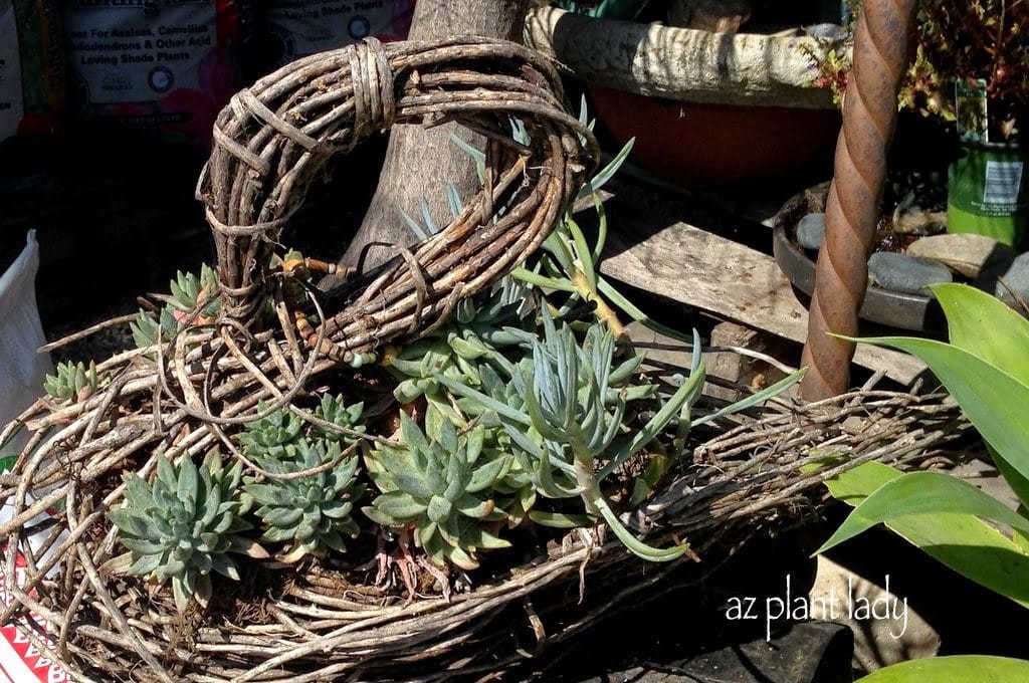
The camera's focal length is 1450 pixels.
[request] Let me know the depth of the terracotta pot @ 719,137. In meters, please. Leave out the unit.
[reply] 1.68
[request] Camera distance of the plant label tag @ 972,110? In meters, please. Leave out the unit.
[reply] 1.54
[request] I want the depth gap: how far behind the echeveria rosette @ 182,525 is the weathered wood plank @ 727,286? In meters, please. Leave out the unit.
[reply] 0.52
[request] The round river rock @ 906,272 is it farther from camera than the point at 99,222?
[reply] no
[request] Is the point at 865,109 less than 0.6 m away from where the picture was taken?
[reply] no
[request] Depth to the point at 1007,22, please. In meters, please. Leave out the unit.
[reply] 1.53
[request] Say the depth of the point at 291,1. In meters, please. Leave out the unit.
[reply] 2.14
